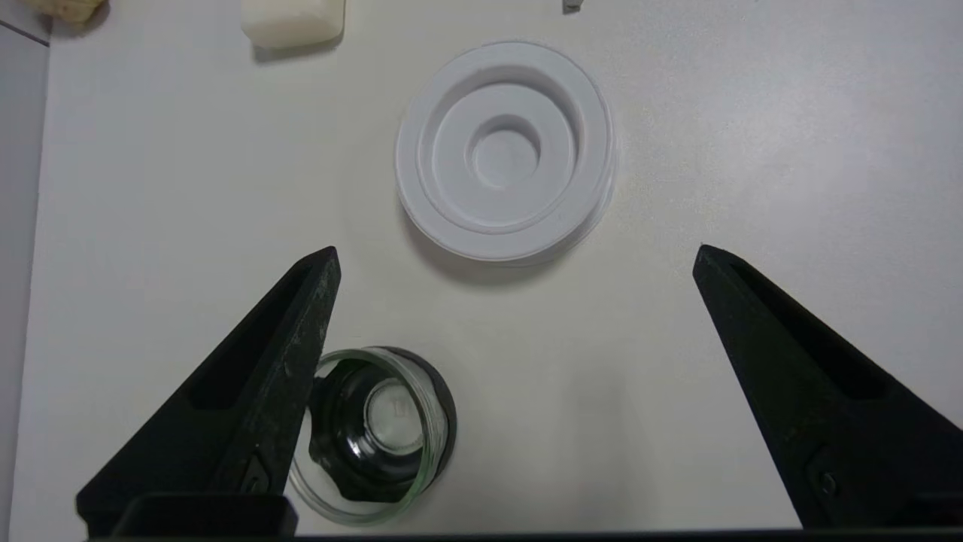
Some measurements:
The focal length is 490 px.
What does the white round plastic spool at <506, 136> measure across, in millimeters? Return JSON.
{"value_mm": 103}
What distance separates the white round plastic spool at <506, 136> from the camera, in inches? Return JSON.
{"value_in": 9.4}
